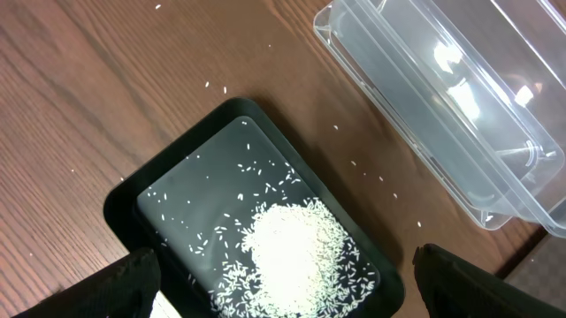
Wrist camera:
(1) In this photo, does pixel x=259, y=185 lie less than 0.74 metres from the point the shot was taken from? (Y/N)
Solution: Y
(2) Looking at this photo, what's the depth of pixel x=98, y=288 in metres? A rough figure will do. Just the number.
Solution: 0.07
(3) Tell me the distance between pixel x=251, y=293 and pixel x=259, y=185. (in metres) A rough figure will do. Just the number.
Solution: 0.12
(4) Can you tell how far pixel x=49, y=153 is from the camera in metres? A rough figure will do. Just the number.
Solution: 0.32
